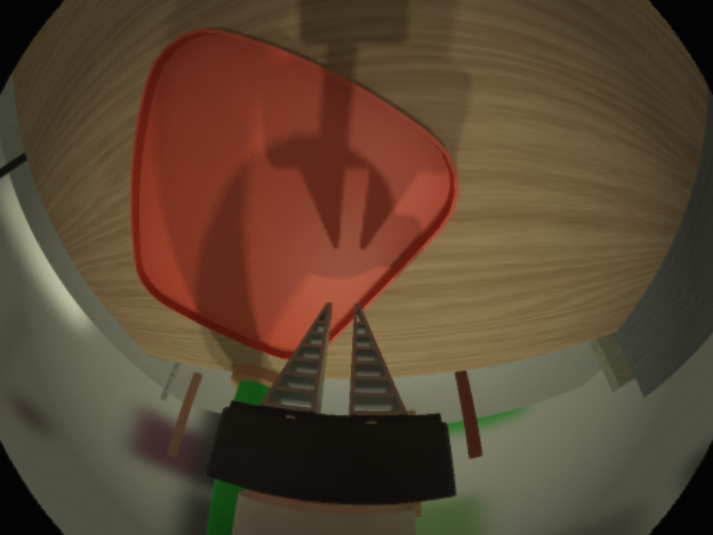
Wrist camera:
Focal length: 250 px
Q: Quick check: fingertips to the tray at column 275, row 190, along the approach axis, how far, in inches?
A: About 1.2 inches, forward only.
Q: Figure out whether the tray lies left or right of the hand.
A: I'm going with left.
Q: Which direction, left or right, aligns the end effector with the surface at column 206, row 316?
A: That's left.
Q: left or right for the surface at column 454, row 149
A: Right, I think.
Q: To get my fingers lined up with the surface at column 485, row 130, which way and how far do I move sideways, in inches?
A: Just about 3.3 inches to the right.
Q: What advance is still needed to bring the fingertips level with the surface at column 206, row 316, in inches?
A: Still 1.5 inches.
